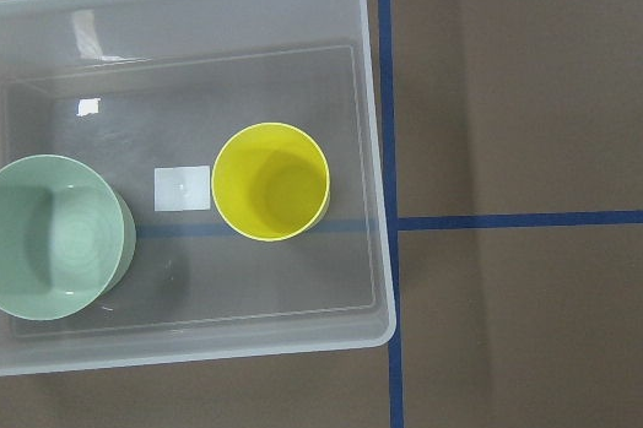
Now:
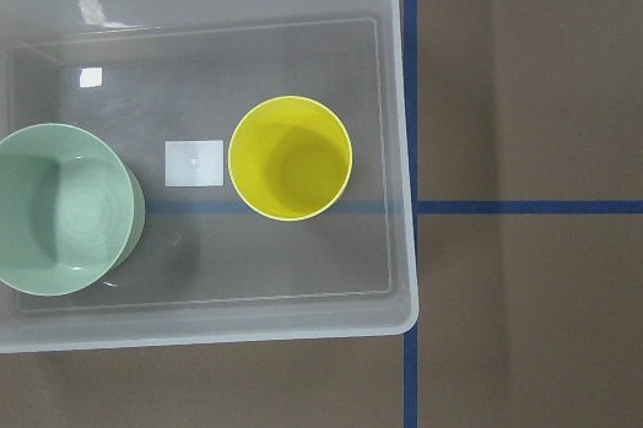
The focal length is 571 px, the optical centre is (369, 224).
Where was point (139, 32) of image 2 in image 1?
[127, 65]
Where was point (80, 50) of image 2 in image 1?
[71, 84]
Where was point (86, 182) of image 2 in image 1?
[79, 209]
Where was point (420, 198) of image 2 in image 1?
[400, 214]
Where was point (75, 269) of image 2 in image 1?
[69, 293]
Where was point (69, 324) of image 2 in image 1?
[64, 347]
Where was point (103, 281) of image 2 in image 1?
[96, 305]
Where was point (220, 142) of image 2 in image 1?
[206, 168]
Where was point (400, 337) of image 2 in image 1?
[384, 350]
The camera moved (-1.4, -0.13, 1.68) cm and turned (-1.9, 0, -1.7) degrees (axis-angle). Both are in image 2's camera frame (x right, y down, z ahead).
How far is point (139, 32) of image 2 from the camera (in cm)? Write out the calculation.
In image 1: (127, 65)
Lens distortion: small
Without the rotation = (127, 65) rotated by (1.9, 0, 1.7) degrees = (130, 37)
Parallax in x = 130 - 139 = -9 px, too small to triangulate
Estimated depth: about 44.1 cm
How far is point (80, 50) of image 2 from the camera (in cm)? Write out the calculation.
In image 1: (71, 84)
Lens distortion: small
Without the rotation = (71, 84) rotated by (1.9, 0, 1.7) degrees = (73, 55)
Parallax in x = 73 - 80 = -7 px, too small to triangulate
Estimated depth: about 44.3 cm
